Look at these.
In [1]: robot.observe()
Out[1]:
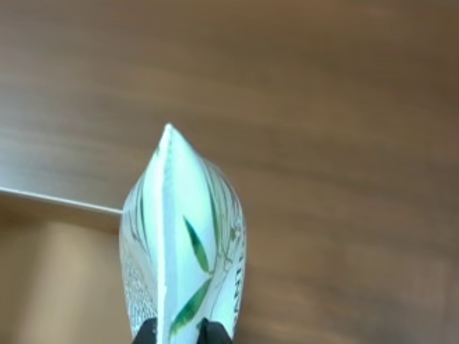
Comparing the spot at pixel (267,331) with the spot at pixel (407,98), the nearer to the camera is the spot at pixel (267,331).
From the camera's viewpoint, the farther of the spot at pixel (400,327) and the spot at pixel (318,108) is the spot at pixel (318,108).
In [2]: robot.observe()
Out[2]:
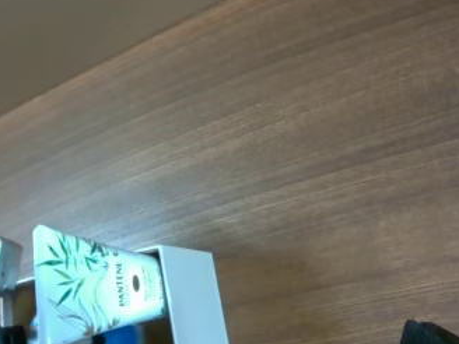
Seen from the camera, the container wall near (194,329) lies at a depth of 0.375 meters.
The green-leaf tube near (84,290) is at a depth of 0.290 meters.
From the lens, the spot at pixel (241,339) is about 0.429 meters away.
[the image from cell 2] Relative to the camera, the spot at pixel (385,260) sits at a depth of 0.399 meters.
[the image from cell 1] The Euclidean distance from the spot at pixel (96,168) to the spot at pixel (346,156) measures 0.260 meters.
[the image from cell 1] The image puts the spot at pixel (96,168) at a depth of 0.464 meters.
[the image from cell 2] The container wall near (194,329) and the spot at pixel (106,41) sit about 0.353 meters from each other.
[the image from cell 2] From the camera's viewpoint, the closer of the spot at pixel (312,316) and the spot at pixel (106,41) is the spot at pixel (312,316).
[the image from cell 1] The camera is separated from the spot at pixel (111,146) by 0.473 meters.
